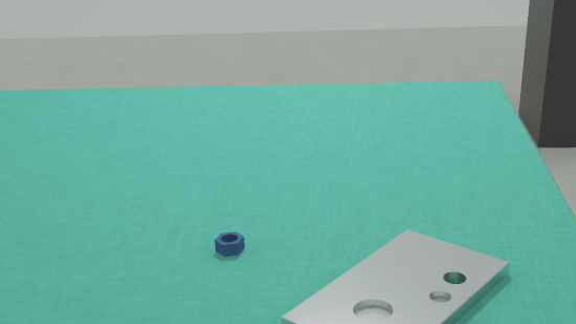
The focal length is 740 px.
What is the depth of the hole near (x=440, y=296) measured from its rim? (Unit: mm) 3 mm.
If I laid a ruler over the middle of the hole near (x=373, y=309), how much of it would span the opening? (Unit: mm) 21 mm.
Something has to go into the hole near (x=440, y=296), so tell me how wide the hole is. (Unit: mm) 11 mm.
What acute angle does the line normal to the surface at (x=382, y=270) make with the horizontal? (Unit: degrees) 90°.
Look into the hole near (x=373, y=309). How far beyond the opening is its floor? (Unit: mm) 4 mm.
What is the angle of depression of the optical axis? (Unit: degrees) 23°.
